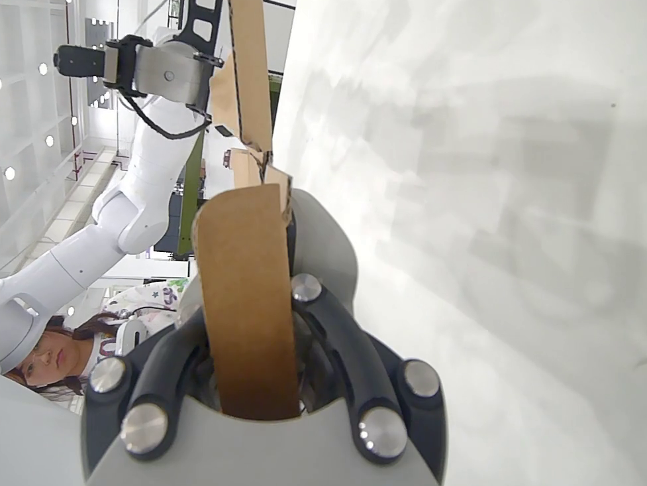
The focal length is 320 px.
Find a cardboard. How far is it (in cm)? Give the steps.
Position in the image: (241, 235)
Edge pixels: (204, 308), (290, 300)
Apparent span = sqrt((290 - 204)**2 + (308 - 300)**2) = 86 px
Physical span ~ 2.3 cm
Depth = focal length * physical span / apparent span = 320 * 2.3 / 86 = 8.6 cm
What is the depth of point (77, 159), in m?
5.97
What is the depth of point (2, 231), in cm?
453.8
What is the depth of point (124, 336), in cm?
83.4
